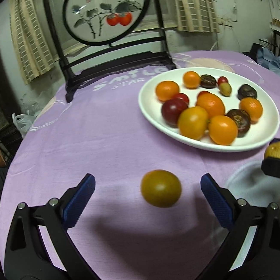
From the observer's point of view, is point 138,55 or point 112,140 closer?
point 112,140

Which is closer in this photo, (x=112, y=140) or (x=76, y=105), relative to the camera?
(x=112, y=140)

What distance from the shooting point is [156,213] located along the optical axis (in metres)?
0.119

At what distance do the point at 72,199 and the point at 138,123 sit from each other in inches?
6.39

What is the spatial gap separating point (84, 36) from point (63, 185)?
1.414 feet

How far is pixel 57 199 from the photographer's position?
0.070m

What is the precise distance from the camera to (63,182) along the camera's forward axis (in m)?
0.162

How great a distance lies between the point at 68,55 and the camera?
77.3cm

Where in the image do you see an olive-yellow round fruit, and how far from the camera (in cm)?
(160, 188), 10.7 cm

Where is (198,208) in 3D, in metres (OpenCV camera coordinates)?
(0.058, 0.070, 0.112)

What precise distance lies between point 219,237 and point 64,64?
1.753ft

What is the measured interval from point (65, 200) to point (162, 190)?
0.077m

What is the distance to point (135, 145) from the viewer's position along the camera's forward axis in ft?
0.606

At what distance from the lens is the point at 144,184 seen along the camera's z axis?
11.4 centimetres

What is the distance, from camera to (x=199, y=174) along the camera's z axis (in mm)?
135

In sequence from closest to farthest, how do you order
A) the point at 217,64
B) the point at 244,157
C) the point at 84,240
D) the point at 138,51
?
the point at 84,240 < the point at 244,157 < the point at 217,64 < the point at 138,51

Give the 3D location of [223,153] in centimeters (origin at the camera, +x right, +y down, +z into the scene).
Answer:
(10.5, 1.7, 14.4)

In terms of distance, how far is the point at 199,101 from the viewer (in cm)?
15.1
